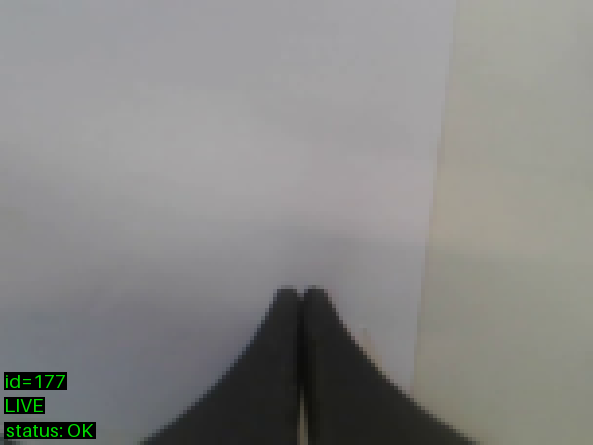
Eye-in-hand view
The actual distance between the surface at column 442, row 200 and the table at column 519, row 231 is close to 2.6 centimeters.
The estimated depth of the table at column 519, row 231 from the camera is 14.9 centimeters.
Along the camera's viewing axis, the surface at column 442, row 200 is 14.9 centimeters out.
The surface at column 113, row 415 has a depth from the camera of 12.9 centimeters.
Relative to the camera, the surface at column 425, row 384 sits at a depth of 13.7 centimeters.
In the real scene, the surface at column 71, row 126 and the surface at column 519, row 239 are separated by 14.8 centimeters, point to point.
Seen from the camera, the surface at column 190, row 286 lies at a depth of 13.9 centimeters.
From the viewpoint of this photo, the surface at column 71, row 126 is 14.7 centimeters away.
